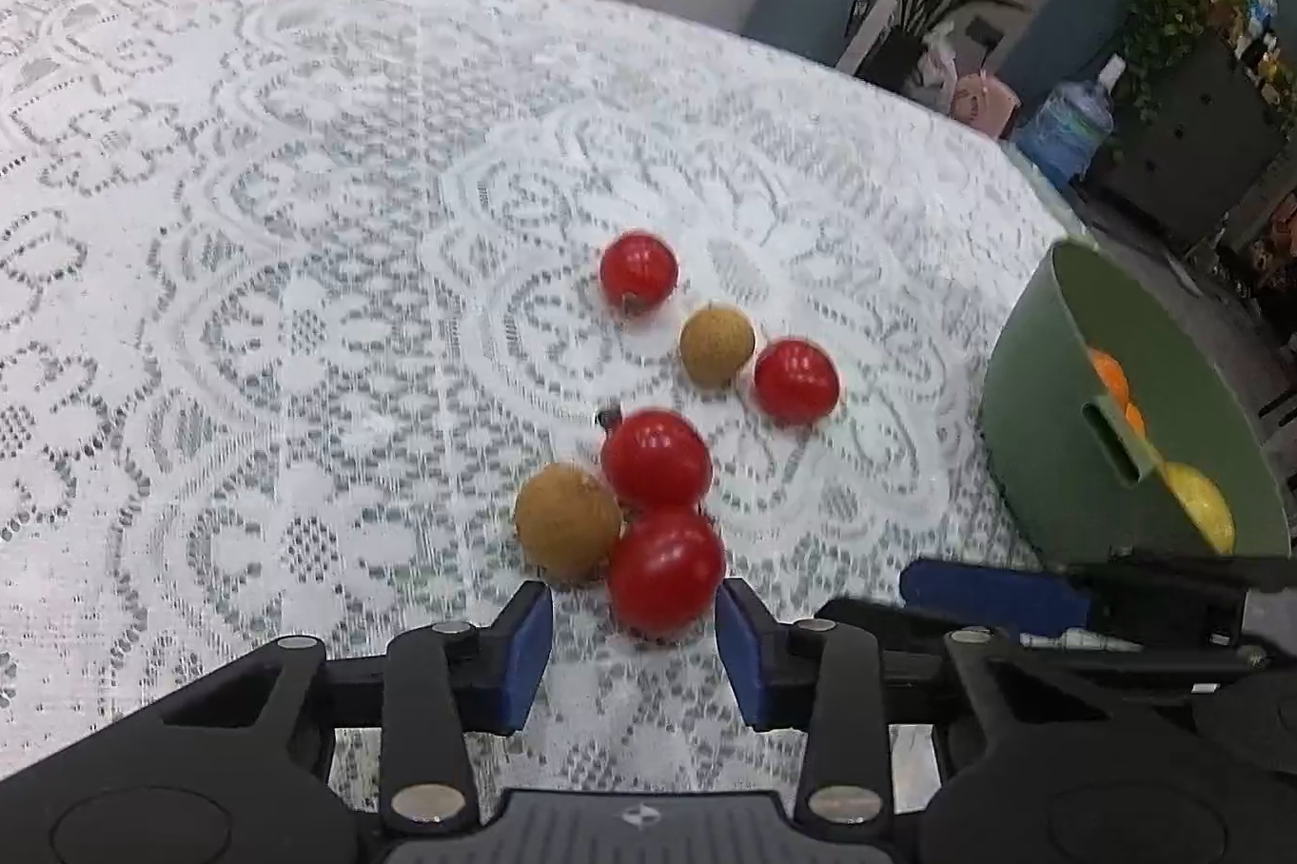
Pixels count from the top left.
- Before the grasp: does the longan at (715,344) fit within a 0.4 inches grip aperture?
A: Yes
B: No
- B
- Q: distance between the longan at (715,344) and the green bowl at (1045,402)?
A: 5.1 inches
B: 1.1 inches
C: 0.5 inches
D: 2.3 inches
- A
- Could a parallel gripper set to 1.9 inches close around the tomato at (795,381)?
A: No
B: Yes
- B
